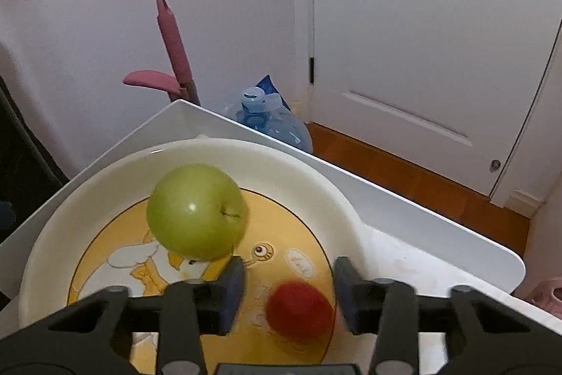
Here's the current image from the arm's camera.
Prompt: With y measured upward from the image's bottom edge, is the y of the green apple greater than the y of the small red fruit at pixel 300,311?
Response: Yes.

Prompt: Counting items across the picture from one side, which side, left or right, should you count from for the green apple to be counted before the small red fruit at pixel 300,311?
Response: Left.

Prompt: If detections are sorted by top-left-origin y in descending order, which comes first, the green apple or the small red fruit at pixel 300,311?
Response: The small red fruit.

